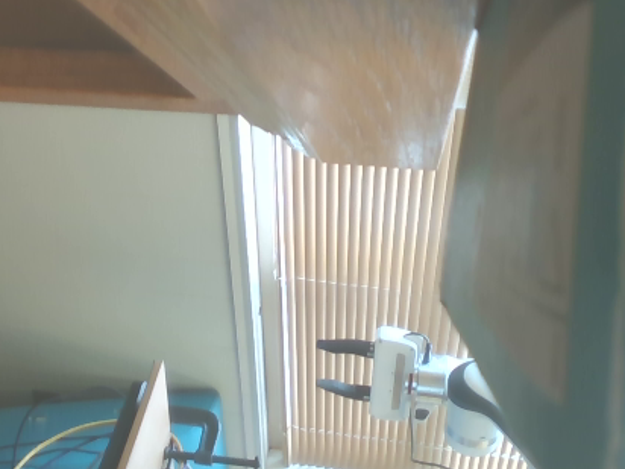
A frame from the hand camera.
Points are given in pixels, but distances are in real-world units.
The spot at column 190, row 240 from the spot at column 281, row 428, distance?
My estimate is 0.734 metres.
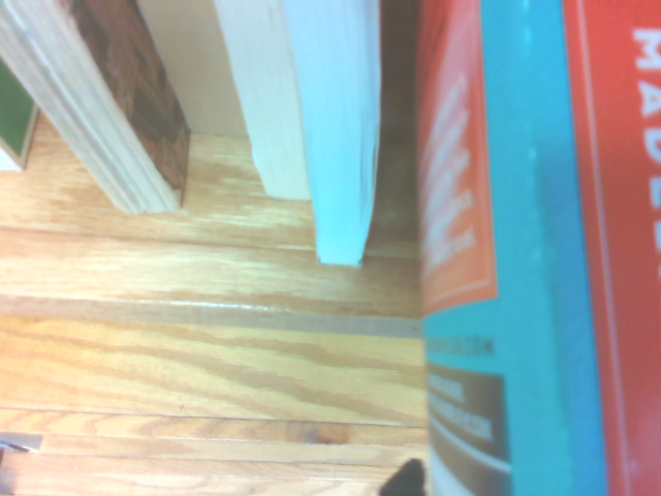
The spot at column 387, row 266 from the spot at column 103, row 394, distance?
My estimate is 0.374 metres.
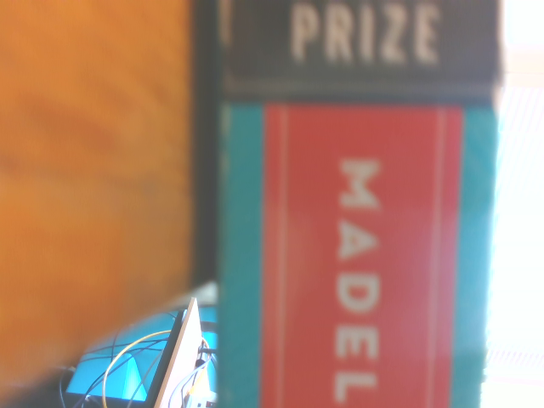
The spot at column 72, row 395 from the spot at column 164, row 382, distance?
My estimate is 0.611 metres.
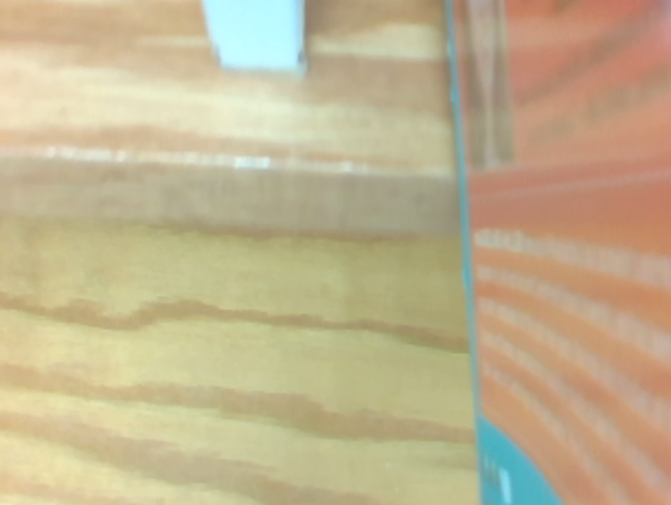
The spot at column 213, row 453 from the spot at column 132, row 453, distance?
My estimate is 0.031 metres.
